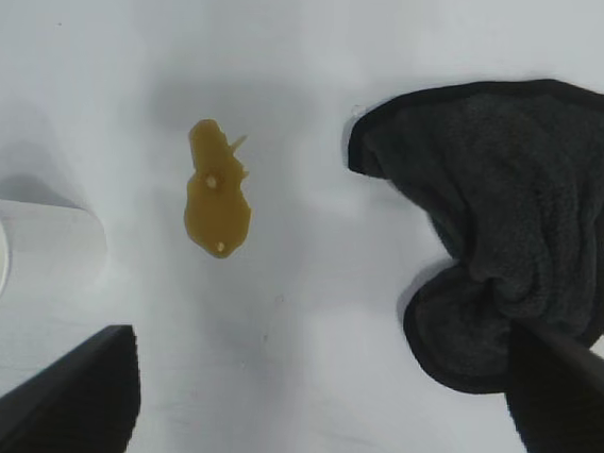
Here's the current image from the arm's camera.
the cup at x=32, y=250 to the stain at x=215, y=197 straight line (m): 0.098
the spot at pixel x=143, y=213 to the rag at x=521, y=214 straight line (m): 0.212
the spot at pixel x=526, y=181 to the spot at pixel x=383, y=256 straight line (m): 0.078
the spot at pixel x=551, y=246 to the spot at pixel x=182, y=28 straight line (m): 0.235
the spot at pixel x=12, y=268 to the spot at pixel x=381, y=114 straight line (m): 0.197
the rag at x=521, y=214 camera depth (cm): 24.8
